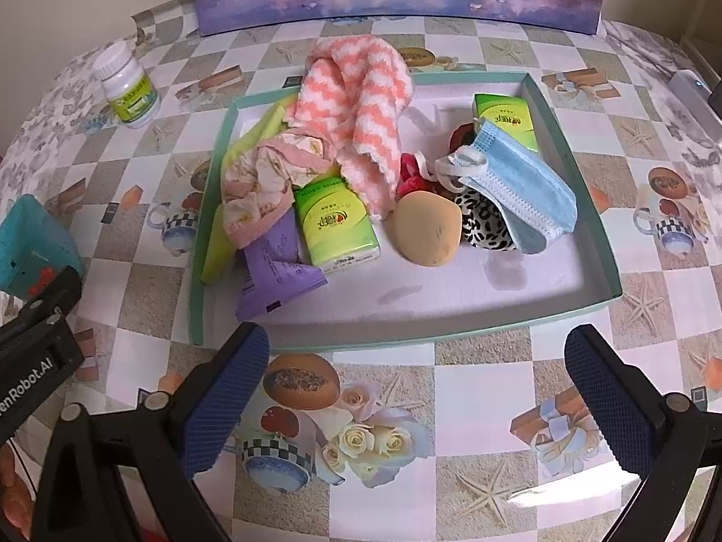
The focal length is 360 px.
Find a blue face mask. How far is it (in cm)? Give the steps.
Position in the image: (534, 200)
Edges: (462, 146), (564, 233)
Apparent size = √((564 − 462)² + (233 − 146)²) = 134 px
True size ≈ 8.2 cm
Distance = focal length × true size / apparent size = 360 × 8.2 / 134 = 22.0 cm
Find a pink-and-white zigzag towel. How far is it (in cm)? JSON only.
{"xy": [344, 110], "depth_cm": 27.1}
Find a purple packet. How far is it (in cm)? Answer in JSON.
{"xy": [276, 273], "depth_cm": 20.3}
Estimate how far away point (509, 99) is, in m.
0.28
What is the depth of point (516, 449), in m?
0.19
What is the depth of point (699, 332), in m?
0.22
